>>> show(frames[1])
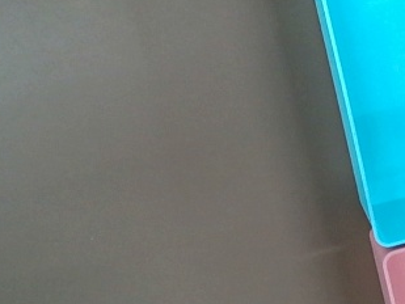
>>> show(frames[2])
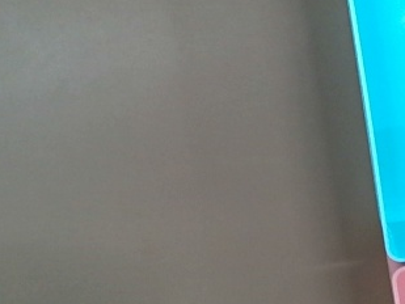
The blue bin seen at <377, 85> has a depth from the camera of 22 in.
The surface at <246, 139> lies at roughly 24 in from the camera.
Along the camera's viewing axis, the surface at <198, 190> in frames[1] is 24 in out.
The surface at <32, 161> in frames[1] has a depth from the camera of 24 in.
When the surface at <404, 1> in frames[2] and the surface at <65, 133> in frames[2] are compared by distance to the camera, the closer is the surface at <404, 1> in frames[2].
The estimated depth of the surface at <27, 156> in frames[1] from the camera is 24 in.
